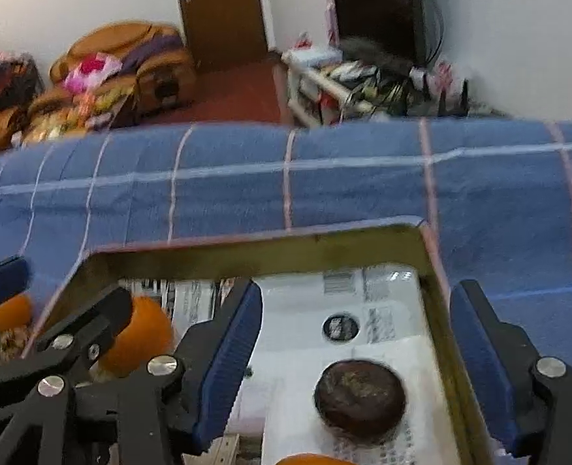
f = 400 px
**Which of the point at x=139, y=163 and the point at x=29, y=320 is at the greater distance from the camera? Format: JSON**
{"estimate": "point at x=139, y=163"}

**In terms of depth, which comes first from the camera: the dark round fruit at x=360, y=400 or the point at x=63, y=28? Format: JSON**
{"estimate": "dark round fruit at x=360, y=400"}

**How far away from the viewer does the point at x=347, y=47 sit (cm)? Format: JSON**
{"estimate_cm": 183.6}

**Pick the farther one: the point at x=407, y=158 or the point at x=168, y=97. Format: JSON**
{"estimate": "point at x=168, y=97"}

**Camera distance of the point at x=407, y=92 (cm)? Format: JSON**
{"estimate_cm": 128.5}

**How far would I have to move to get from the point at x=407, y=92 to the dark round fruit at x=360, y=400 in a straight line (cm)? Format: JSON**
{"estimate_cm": 132.3}

